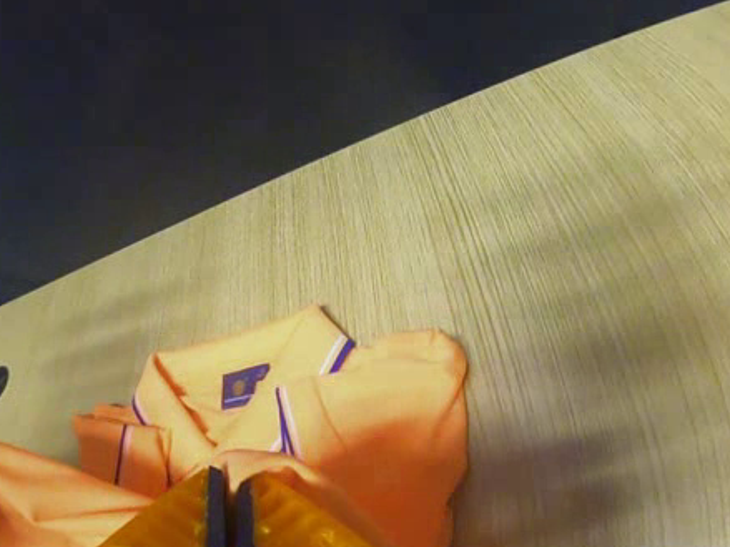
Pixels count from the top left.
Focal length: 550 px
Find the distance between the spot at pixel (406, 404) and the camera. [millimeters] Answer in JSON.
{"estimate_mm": 281}
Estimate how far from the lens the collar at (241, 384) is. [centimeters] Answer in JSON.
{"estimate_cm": 34.8}
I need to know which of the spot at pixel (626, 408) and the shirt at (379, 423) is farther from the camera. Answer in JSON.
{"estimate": "shirt at (379, 423)"}
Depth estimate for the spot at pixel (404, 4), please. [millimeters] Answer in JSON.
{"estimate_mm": 321}
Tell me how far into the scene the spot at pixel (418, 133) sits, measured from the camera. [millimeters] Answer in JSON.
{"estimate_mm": 424}
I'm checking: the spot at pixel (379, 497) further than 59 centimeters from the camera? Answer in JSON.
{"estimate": false}
